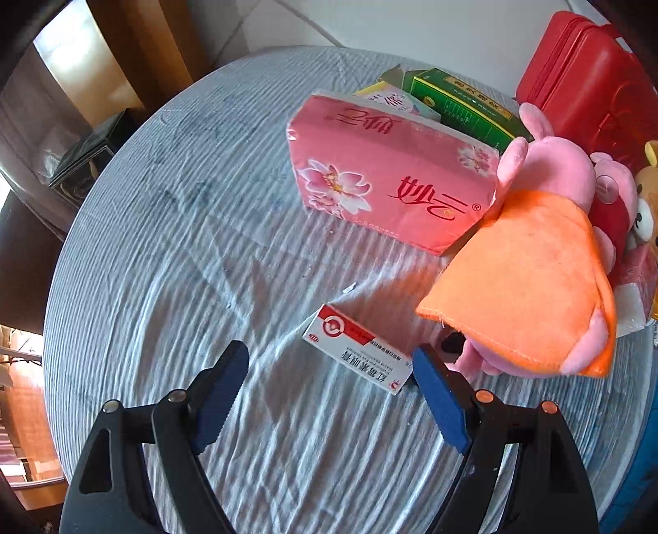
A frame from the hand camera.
1. Okay, the surface at x=354, y=400 versus the surface at x=493, y=407: which one's closer to the camera?
the surface at x=493, y=407
2. Okay, the surface at x=120, y=309 versus the surface at x=446, y=477: which one's closer to the camera?
the surface at x=446, y=477
3. Okay, the surface at x=333, y=256 versus the surface at x=357, y=193: which one's closer to the camera?
the surface at x=357, y=193
4. Compute the norm of the vector from the surface at x=333, y=256 to the surface at x=120, y=309. [millimetres] No need to be exact.
203 millimeters
5. From this vantage point, how far off is the surface at x=412, y=223? [millimetres] No need to be exact.
152 millimeters
